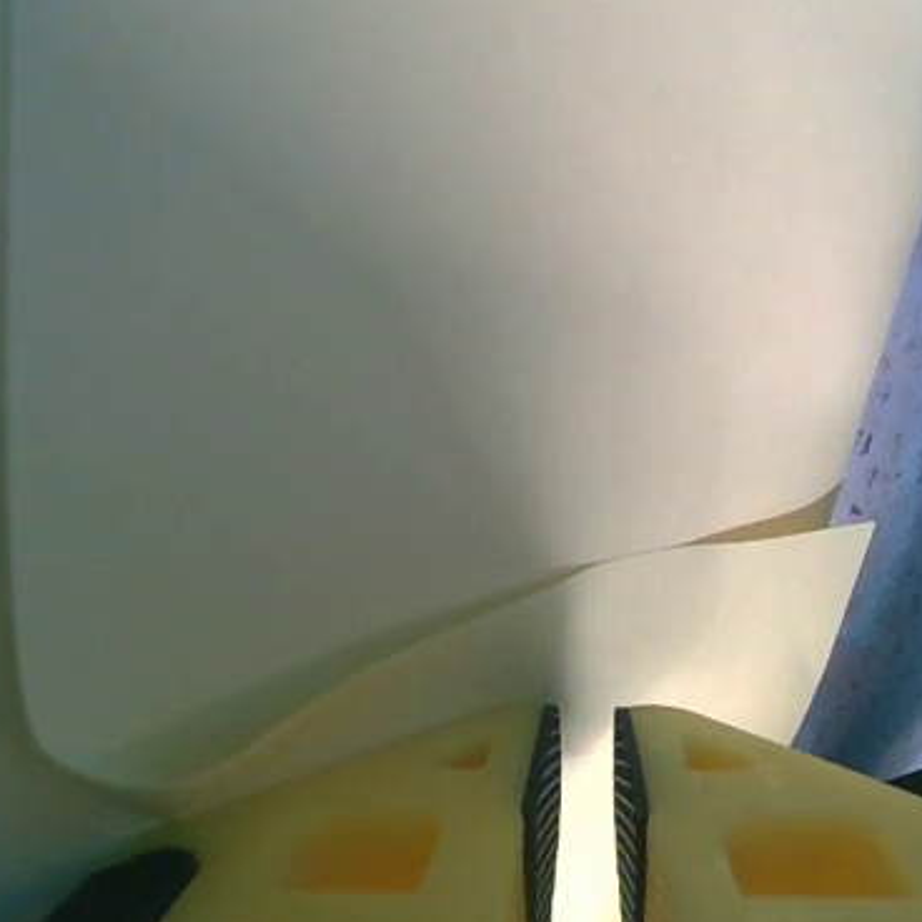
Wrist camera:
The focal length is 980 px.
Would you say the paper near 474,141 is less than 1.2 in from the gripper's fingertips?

no

